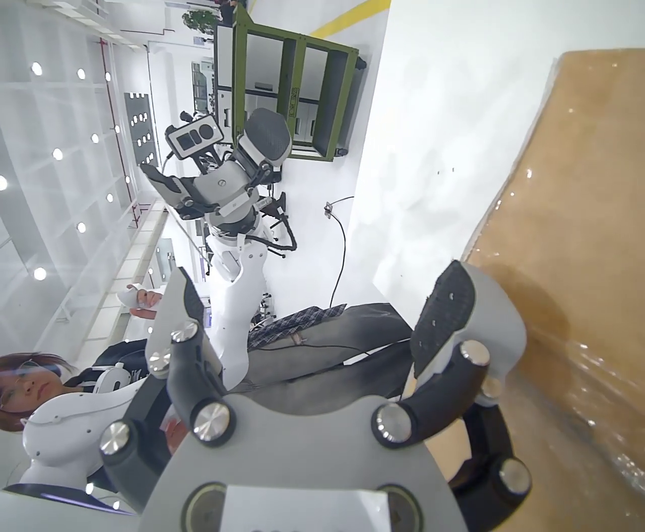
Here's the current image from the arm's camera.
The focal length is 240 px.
the surface at <296, 262> z-depth (cm) = 288.7
the surface at <190, 308> depth value (cm) = 9.4
farther object (the surface at <159, 53> | the surface at <339, 382>) = surface at <159, 53>
the surface at <178, 347> range from camera (cm) = 7.8
depth reading for the surface at <436, 172> (cm) = 30.6
